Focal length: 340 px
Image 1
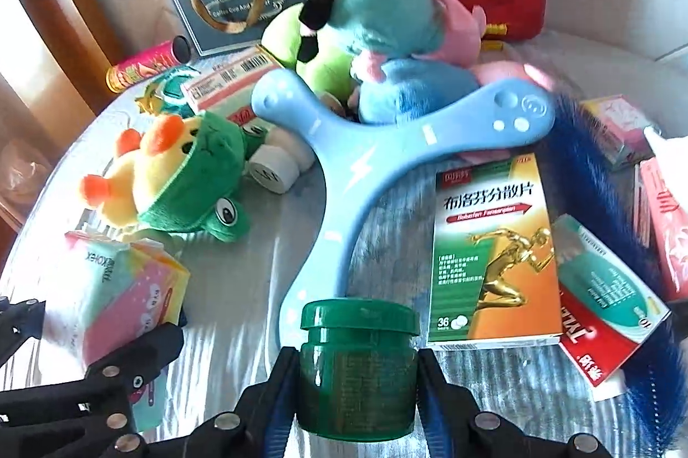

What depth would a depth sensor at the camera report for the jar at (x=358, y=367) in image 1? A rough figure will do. 98 mm
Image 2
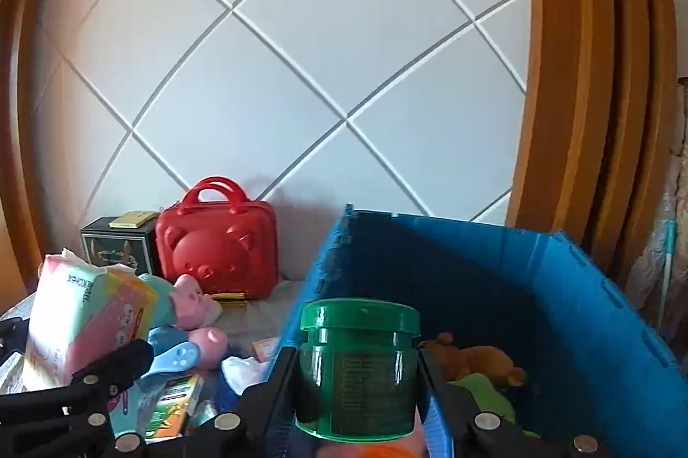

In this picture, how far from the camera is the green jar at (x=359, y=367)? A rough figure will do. 99 mm
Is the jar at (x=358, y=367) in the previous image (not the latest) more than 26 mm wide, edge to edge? yes
